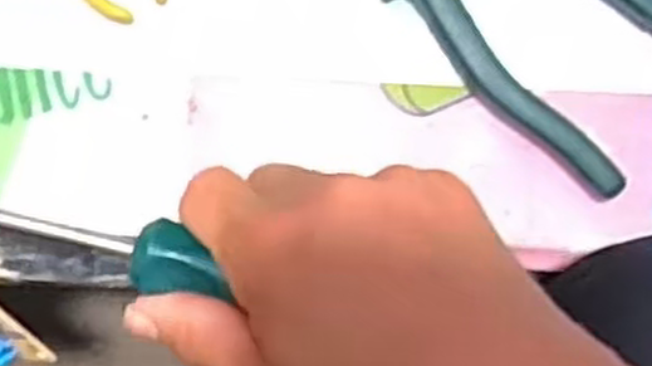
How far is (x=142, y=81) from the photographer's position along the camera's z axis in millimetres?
434

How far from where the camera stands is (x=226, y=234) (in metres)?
0.274

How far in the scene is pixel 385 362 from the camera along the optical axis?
0.246 meters

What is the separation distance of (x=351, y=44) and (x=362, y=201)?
0.609 ft

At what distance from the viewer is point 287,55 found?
0.436 m

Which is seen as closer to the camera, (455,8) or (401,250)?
(401,250)

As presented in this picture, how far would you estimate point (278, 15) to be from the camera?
43.8cm

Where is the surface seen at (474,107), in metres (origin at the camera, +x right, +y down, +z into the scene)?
(0.064, -0.033, 0.438)

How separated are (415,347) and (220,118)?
8.32 inches

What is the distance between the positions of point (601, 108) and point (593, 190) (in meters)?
0.037

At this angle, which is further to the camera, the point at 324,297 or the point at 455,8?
the point at 455,8

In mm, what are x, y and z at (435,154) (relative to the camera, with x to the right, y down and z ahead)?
(47, -13, 431)

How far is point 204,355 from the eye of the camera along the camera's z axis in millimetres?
287

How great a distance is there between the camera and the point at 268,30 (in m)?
0.438

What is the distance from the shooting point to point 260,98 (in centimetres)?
43.4

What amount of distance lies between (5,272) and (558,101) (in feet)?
0.849

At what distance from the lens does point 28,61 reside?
0.432m

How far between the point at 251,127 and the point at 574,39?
149 mm

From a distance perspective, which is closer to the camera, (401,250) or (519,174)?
(401,250)

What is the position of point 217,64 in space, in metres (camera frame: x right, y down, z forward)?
(-0.048, -0.052, 0.437)

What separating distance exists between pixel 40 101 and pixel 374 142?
0.149 m
